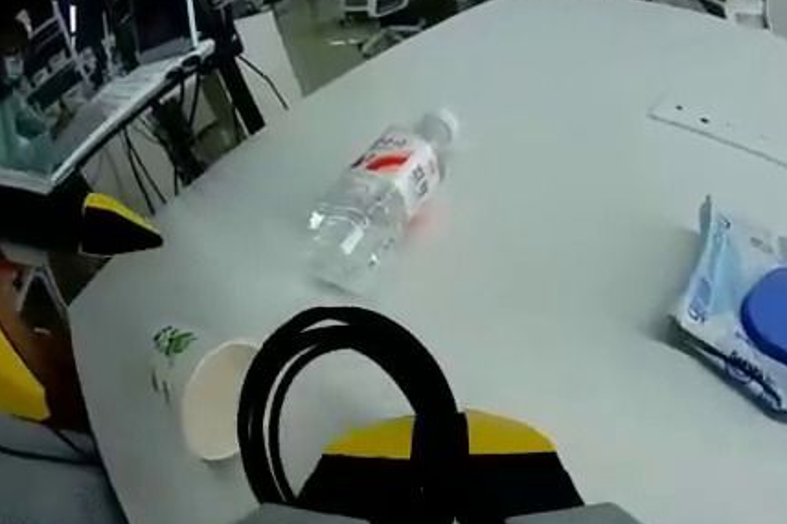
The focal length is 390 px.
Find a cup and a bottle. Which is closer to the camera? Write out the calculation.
Cup: at (199, 379), depth ~ 16.3 cm
Bottle: at (366, 210), depth ~ 24.9 cm
Depths: 16.3 < 24.9
Answer: cup
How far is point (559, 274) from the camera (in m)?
0.240
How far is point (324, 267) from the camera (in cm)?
27.4
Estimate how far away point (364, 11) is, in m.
2.625
